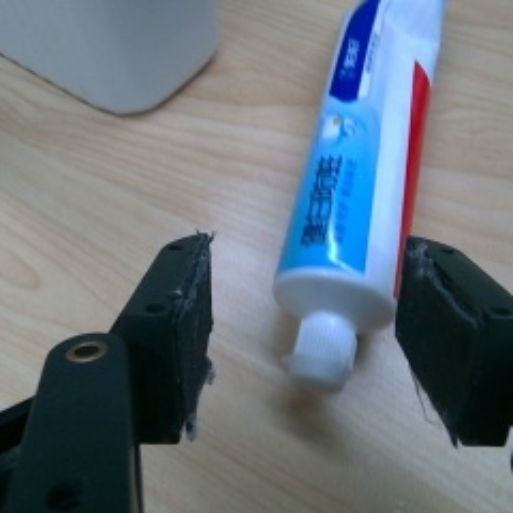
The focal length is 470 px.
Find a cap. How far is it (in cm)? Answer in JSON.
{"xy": [321, 351], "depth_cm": 12.4}
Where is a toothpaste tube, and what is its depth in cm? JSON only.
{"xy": [366, 161], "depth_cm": 14.3}
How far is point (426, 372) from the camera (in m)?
0.090
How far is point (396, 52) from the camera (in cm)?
17.7
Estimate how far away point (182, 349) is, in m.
0.076
